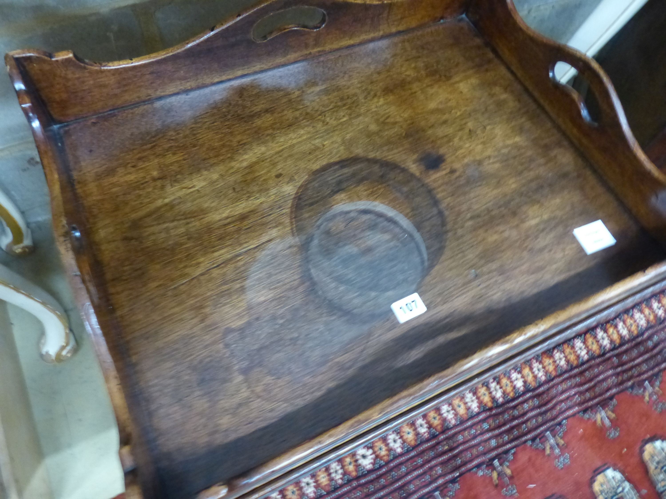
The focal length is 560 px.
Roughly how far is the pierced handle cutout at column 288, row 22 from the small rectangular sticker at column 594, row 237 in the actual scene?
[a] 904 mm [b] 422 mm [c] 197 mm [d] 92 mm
b

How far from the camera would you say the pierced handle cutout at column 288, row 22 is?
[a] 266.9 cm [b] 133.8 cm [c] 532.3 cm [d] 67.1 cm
d

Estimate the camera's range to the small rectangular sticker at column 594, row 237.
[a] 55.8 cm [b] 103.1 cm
a

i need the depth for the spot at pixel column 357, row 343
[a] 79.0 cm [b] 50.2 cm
b

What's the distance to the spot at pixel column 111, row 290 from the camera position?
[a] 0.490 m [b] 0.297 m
a

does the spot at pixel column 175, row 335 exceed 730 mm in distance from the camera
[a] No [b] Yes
a

